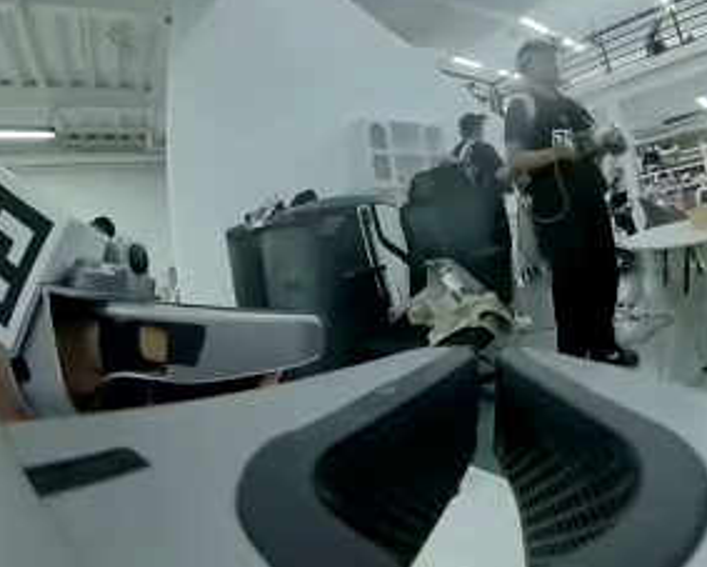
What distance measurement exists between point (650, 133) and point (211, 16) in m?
6.117

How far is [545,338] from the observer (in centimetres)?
237.3

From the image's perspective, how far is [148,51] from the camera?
120.40 inches

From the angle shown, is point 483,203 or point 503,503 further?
point 483,203

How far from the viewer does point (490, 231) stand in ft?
6.047

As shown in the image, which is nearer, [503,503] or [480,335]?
[503,503]

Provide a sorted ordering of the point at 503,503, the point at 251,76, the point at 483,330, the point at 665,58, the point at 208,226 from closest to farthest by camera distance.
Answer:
the point at 503,503 → the point at 483,330 → the point at 208,226 → the point at 251,76 → the point at 665,58

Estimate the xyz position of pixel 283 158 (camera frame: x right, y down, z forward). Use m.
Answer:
(-0.570, -0.924, 2.917)

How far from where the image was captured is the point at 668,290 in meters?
2.205

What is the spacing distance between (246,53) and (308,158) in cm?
97.9

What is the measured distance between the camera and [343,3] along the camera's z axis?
3.244 metres

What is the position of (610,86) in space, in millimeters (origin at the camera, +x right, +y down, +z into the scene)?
(4133, -3123, 4622)

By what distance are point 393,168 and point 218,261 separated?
6.032ft

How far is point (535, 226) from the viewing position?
55.80 inches

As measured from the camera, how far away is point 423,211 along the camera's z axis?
1937 mm

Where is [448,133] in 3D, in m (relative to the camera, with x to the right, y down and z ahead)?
(1.008, -1.660, 3.942)

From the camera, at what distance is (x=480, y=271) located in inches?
70.57

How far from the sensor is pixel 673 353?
4.767 ft

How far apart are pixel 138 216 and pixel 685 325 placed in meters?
5.649

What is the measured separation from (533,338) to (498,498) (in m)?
2.183

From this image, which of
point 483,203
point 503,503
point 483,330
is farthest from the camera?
point 483,203

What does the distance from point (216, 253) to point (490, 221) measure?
151.4cm

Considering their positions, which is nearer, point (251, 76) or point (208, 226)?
point (208, 226)
